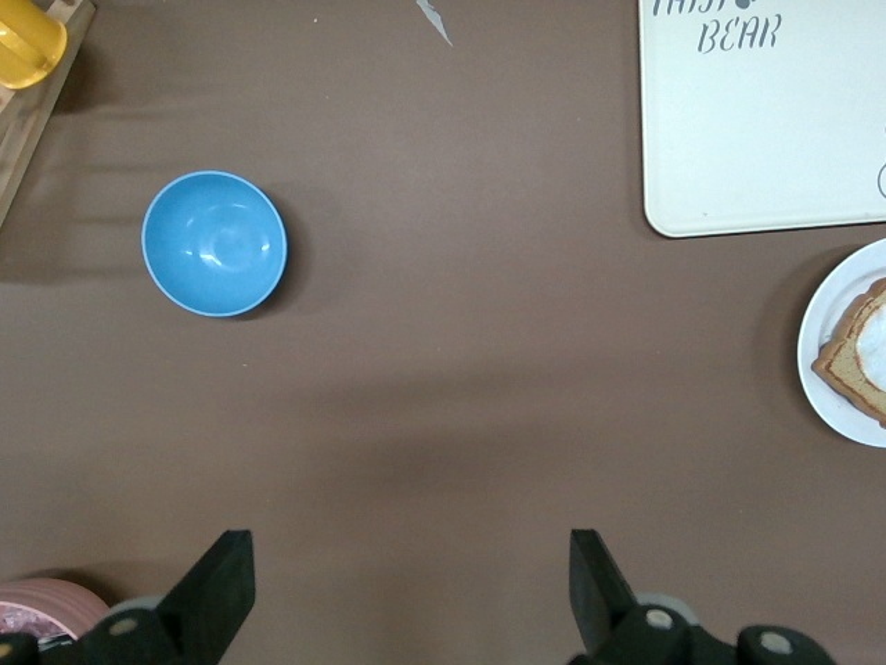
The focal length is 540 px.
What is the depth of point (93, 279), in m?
0.546
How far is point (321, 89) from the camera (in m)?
0.526
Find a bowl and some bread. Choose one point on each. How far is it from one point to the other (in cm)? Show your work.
Bowl: at (213, 234), depth ≈ 53.3 cm
Bread: at (850, 363), depth ≈ 52.1 cm
Gap across the image ≈ 64.1 cm
Depth gap = 53.3 − 52.1 = 1.2 cm
Total distance = √(gap across the image² + depth gap²) = √(64.1² + 1.2²) = 64.1 cm
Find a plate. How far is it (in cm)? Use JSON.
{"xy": [863, 269], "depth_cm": 53.5}
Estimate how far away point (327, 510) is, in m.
0.581
